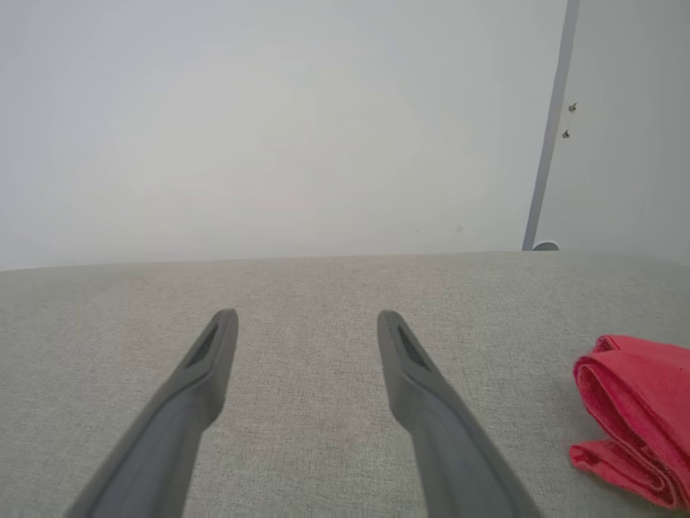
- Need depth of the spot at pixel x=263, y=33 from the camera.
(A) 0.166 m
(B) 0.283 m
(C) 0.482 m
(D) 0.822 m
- C
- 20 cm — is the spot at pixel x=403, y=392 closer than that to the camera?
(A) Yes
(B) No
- A
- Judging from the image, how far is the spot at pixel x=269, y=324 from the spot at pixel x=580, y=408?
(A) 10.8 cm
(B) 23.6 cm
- B
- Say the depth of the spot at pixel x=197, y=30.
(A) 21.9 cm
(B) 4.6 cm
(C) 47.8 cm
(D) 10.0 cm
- C
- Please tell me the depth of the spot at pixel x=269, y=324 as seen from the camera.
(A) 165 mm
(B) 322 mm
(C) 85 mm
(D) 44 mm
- B
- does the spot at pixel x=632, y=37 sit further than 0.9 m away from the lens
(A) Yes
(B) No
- B
